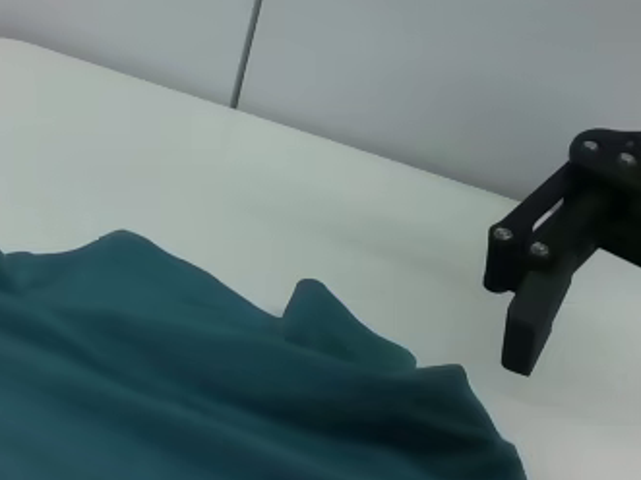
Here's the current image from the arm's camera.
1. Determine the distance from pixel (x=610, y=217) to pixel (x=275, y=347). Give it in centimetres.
16.4 centimetres.
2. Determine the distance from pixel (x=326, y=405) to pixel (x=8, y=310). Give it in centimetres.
13.3 centimetres.
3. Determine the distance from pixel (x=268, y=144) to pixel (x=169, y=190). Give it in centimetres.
12.5 centimetres.
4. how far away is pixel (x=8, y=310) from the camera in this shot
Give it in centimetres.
46.8 centimetres.
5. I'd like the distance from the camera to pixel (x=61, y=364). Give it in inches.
17.6 inches.
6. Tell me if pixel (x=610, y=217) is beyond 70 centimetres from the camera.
No.
